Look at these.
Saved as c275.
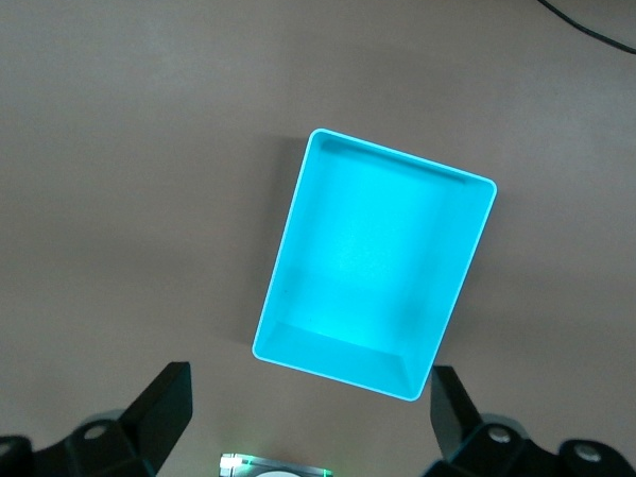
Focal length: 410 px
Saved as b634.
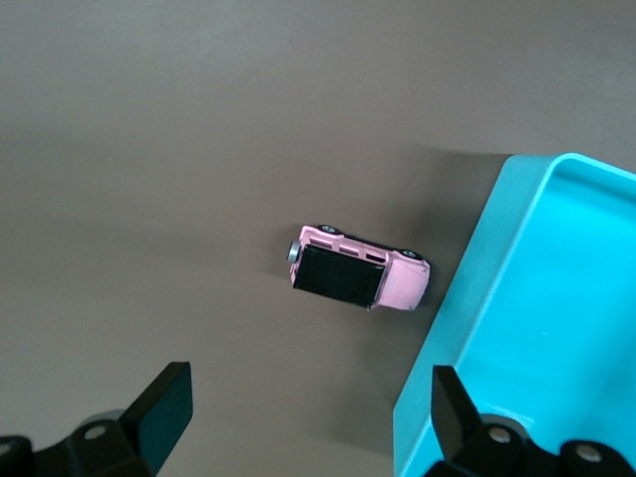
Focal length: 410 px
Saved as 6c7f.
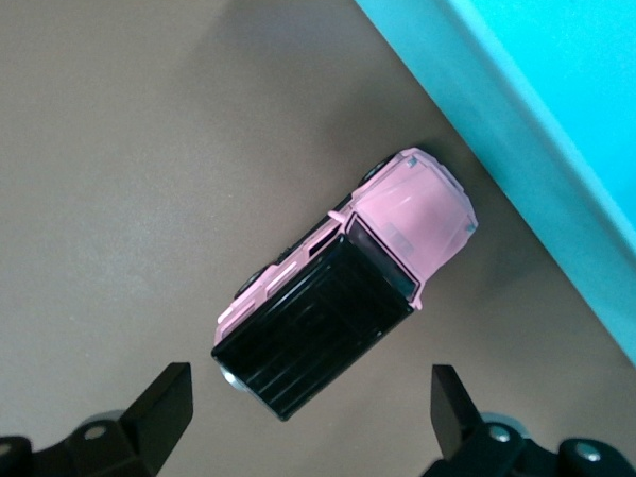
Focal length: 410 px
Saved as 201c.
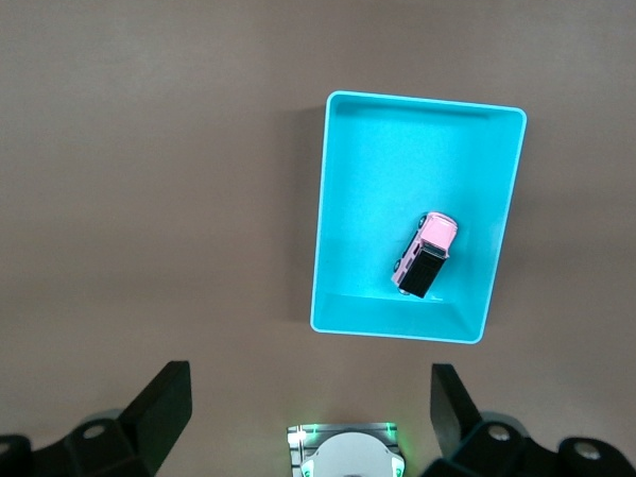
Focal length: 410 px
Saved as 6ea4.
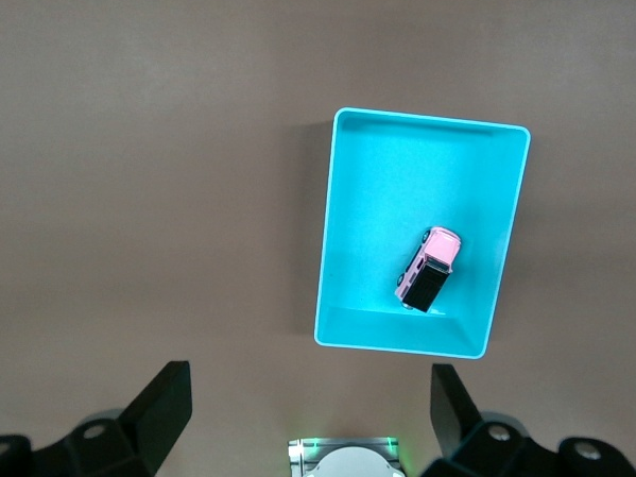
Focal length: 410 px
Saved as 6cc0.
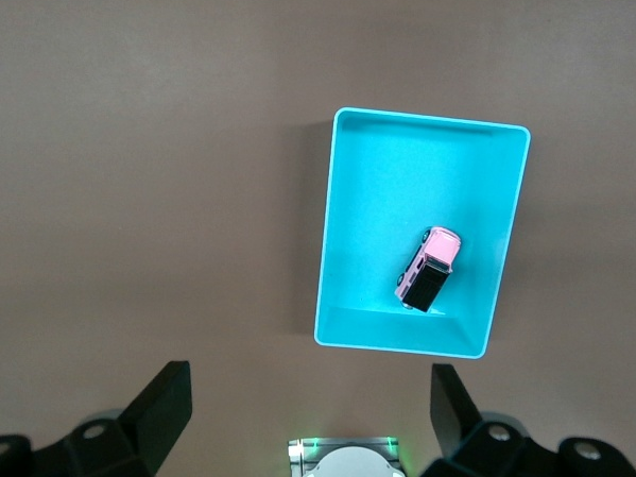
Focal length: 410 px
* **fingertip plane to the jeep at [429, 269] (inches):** 16.6
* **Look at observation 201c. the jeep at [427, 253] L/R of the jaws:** right
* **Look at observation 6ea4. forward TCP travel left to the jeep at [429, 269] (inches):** 16.6
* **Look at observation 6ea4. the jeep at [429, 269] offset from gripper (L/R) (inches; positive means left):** -5.5
